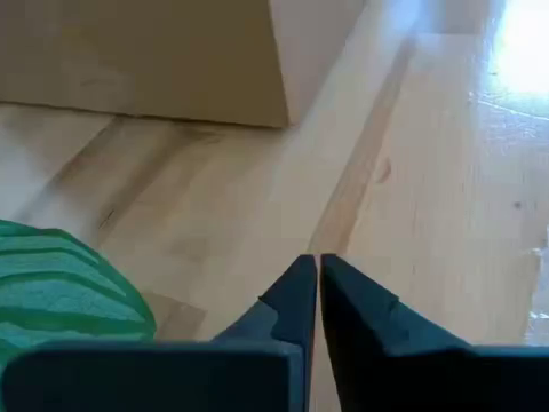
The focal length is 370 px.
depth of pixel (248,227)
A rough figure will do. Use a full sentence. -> From the lens, pixel (248,227) is about 0.17 m away.
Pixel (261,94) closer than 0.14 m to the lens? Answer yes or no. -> no
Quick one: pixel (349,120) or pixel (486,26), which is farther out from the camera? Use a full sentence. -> For pixel (486,26) versus pixel (349,120), the deeper object is pixel (486,26).
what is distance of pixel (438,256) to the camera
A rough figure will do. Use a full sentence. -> Looking through the camera, pixel (438,256) is about 0.14 m away.
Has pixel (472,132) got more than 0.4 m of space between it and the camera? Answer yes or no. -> no
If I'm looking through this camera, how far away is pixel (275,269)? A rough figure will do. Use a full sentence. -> The camera sees pixel (275,269) at a depth of 0.15 m.
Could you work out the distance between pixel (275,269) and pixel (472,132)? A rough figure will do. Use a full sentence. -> The direct distance between pixel (275,269) and pixel (472,132) works out to 0.12 m.
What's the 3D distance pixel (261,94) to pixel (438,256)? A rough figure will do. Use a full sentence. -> distance from pixel (261,94) to pixel (438,256) is roughly 0.11 m
